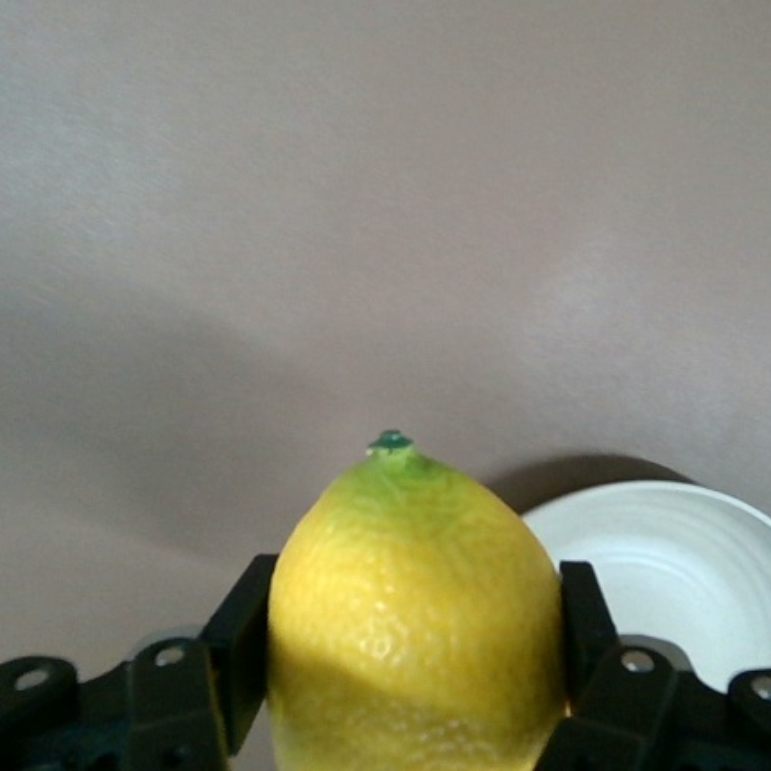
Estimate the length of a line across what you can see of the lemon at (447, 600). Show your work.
Physical size: about 5.6 cm
Edges: (269, 600), (558, 600)
Size in pixels = 558 - 269 = 289 px
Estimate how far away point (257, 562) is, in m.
0.156
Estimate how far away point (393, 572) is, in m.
0.125
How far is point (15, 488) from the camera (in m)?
0.247
